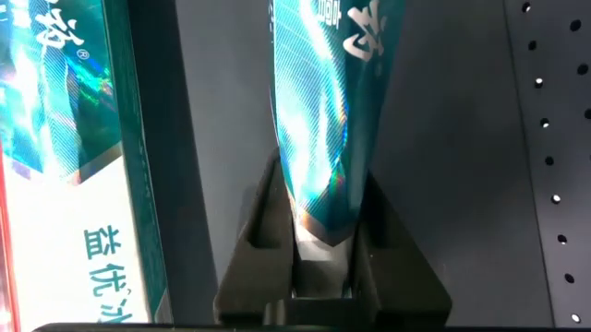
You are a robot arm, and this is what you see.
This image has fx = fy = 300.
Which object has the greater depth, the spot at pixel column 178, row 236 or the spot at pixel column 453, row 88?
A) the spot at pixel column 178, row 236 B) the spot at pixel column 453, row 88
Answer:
B) the spot at pixel column 453, row 88
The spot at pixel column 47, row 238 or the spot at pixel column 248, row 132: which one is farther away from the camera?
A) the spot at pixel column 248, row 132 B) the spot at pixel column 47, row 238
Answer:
A) the spot at pixel column 248, row 132
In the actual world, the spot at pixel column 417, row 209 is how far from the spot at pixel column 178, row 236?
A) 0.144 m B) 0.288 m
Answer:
A) 0.144 m
